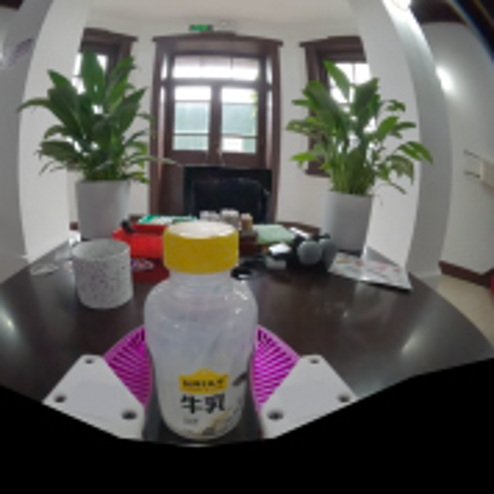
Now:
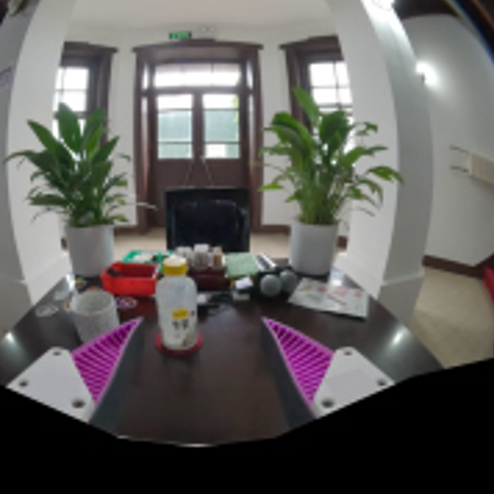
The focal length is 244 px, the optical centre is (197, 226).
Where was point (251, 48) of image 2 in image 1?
[271, 44]
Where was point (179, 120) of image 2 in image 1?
[195, 112]
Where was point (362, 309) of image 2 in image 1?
[405, 282]
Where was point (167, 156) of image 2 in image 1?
[183, 148]
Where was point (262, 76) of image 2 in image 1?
[281, 72]
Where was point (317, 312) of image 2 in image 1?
[360, 282]
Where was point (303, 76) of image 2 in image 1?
[323, 75]
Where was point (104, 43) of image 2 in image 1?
[124, 31]
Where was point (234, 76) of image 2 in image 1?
[253, 71]
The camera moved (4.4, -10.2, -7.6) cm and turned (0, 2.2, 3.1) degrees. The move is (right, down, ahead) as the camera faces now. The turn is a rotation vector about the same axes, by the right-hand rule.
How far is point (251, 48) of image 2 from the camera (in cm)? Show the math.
In image 1: (271, 44)
Lens distortion: too large to triangulate
Estimated depth ~ 284.4 cm
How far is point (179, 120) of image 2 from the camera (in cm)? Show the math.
In image 1: (195, 112)
Lens distortion: too large to triangulate
Estimated depth ~ 355.2 cm
